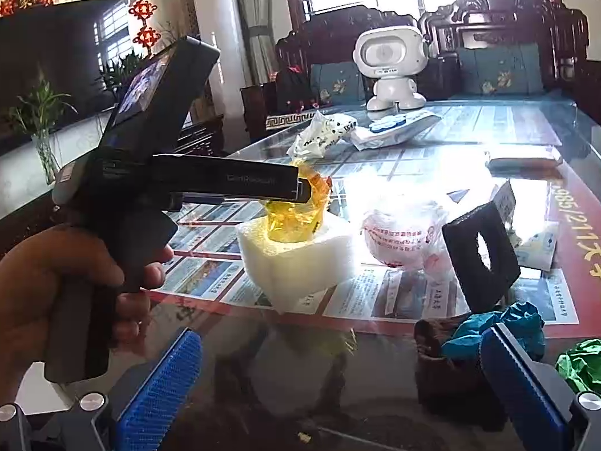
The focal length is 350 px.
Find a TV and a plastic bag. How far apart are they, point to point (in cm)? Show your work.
TV: at (72, 56), depth ≈ 153.2 cm
Plastic bag: at (402, 232), depth ≈ 24.6 cm
Gap in the image plane ≈ 204.4 cm
Depth gap = 153.2 − 24.6 = 128.6 cm
Straight-line distance = √(gap in the image plane² + depth gap²) = √(204.4² + 128.6²) = 241.5 cm
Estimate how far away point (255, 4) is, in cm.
231.0
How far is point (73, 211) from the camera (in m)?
0.145
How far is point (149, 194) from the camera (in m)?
0.163
